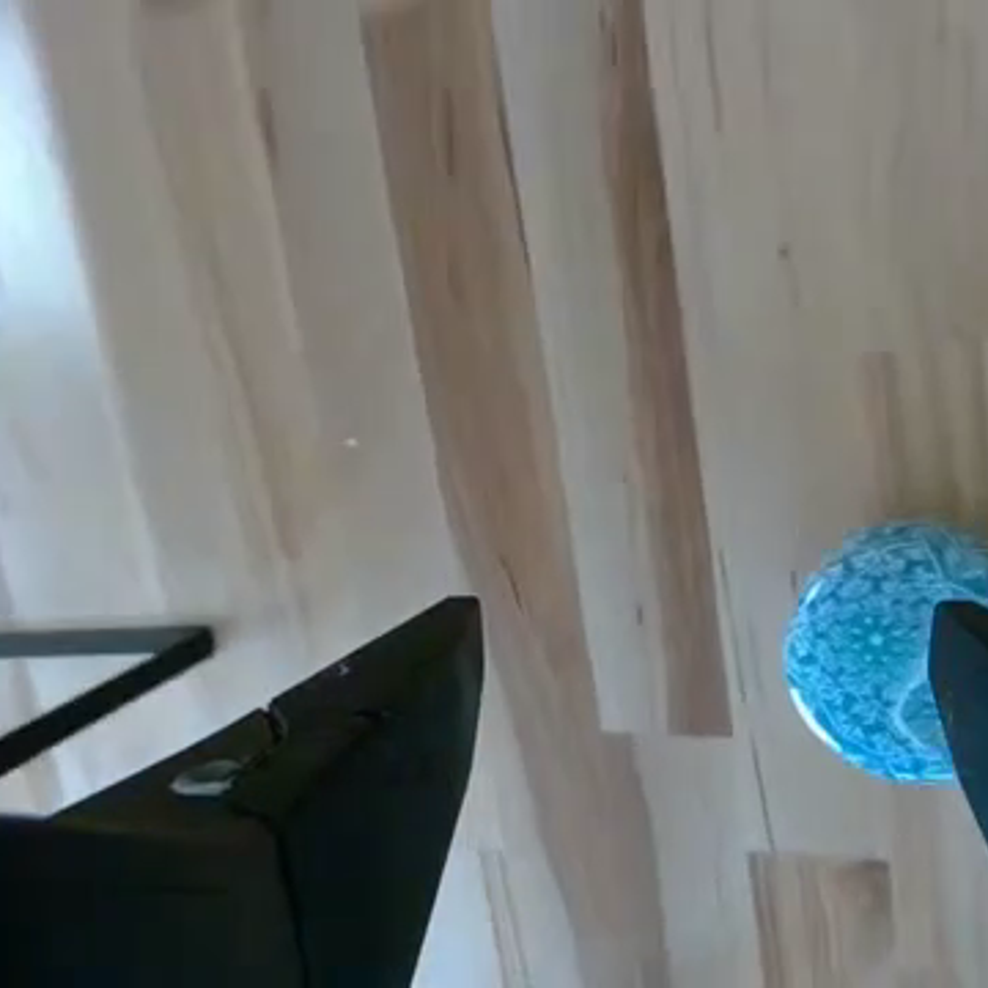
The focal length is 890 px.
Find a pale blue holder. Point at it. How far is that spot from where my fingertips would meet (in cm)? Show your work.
Where the fingertips would meet: at (712, 659), depth ~ 11.0 cm
Pale blue holder: at (904, 654), depth ~ 22.2 cm
Ahead = object depth - fingertip depth = 22.2 - 11.0 = 11.2 cm
Right of the fingertips ~ 5.9 cm
Down from the fingertips ~ 1.9 cm
Total distance = sqrt(ahead**2 + right**2 + down**2) = sqrt(11.2**2 + 5.9**2 + 1.9**2) = 12.8 cm
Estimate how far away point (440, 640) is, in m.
0.092
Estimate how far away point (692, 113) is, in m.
0.256
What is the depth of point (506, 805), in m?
0.331
